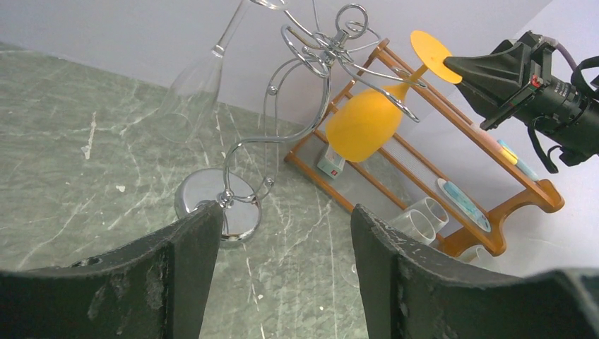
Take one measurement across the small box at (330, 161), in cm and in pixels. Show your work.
Physical span: about 5.8 cm
Endpoints: (322, 155), (342, 170)
Span in the image = sqrt((342 - 322)^2 + (170 - 155)^2) = 25 px
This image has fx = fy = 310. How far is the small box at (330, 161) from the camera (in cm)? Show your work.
Distance from the camera = focal length * physical span / span in the image = 310 * 5.8 / 25 = 71.9 cm
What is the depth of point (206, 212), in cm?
12.5
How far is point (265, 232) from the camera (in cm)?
53.6
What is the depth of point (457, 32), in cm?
75.6
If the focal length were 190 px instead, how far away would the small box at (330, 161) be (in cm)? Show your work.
Distance from the camera = focal length * physical span / span in the image = 190 * 5.8 / 25 = 44.1 cm
